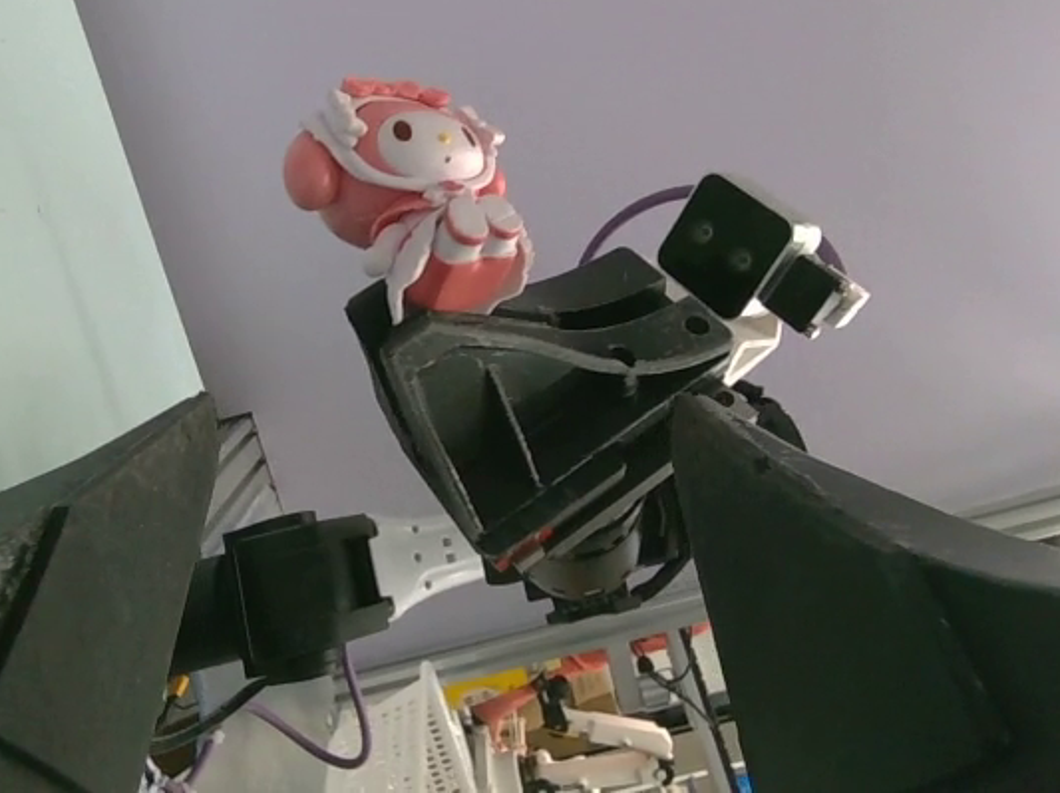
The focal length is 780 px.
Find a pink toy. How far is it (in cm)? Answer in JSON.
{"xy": [396, 171], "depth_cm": 17.0}
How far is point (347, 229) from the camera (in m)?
0.177
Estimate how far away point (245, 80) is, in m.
0.720
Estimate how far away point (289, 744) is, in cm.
64.9
